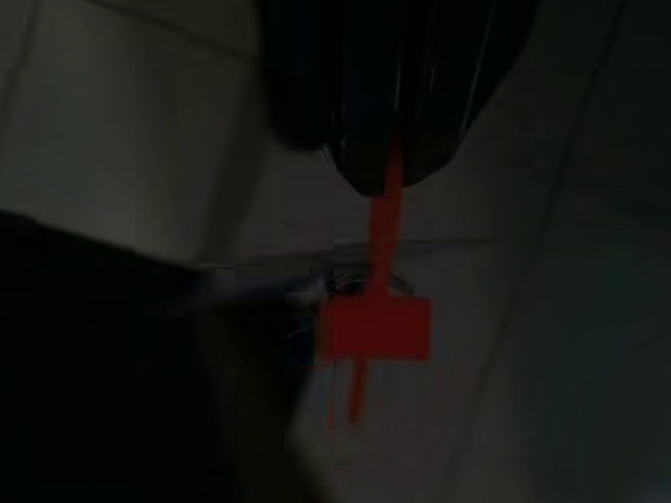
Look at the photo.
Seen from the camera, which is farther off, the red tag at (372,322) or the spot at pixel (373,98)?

the red tag at (372,322)

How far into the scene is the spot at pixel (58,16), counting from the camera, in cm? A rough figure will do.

around 64 cm

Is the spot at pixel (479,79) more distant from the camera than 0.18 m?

no

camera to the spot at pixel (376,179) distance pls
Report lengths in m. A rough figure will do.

around 0.10 m

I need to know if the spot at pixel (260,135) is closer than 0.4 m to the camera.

no

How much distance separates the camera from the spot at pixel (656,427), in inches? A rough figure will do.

around 33 in

